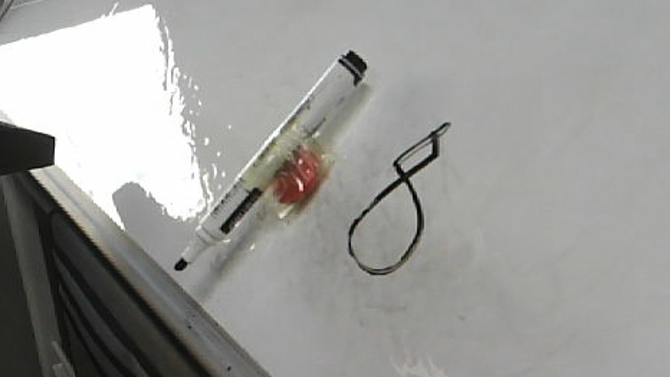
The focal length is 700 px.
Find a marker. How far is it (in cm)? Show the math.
Position in the image: (332, 89)
Endpoints: (178, 270), (360, 56)
Span in the image = sqrt((360 - 178)^2 + (270 - 56)^2) = 281 px
Actual span ≈ 15.1 cm
Depth = focal length * actual span / span in the image = 700 * 15.1 / 281 = 37.6 cm
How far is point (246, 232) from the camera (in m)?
0.38
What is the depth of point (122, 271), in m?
0.44
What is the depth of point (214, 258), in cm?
38.6
